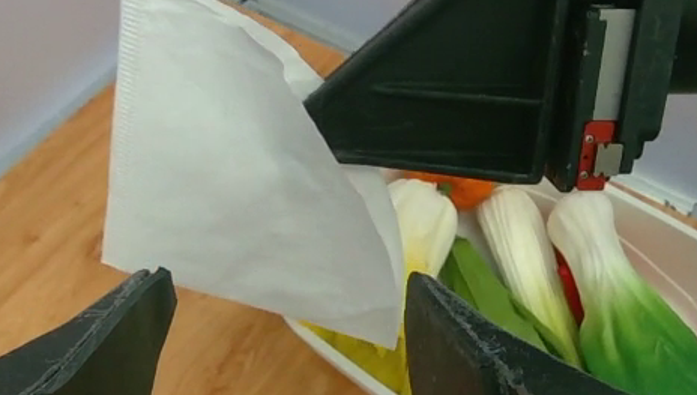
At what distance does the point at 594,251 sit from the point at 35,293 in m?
0.503

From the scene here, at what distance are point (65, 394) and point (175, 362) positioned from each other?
50.9cm

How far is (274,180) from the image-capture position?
206 mm

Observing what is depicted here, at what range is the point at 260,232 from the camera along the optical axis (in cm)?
21.6

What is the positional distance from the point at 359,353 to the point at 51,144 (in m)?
0.421

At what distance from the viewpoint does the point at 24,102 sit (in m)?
0.683

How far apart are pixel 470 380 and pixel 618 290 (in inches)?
18.65

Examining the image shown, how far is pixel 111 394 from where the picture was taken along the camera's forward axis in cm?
10.2

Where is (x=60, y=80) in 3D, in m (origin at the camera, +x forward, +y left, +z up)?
(0.715, 0.329, 0.134)

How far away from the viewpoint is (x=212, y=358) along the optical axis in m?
0.564

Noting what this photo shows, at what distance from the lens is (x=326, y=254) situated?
218 mm

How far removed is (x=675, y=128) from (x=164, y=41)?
0.654 metres

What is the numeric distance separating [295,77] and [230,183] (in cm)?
4.1

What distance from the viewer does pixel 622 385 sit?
476mm

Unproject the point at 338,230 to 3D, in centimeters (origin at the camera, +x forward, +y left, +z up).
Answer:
(21.2, 0.4, -1.1)

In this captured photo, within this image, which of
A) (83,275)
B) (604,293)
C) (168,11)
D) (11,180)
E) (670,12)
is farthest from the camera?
(11,180)

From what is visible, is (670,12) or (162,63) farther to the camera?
(162,63)

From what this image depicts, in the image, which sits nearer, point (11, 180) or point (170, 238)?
point (170, 238)

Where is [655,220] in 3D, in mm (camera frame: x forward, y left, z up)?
(578, -260, -19)

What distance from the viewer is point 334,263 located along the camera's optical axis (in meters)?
0.219

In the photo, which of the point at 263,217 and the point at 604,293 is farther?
the point at 604,293

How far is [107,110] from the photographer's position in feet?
2.382

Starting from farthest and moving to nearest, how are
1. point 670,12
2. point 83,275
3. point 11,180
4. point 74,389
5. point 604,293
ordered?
point 11,180 > point 83,275 > point 604,293 > point 670,12 > point 74,389
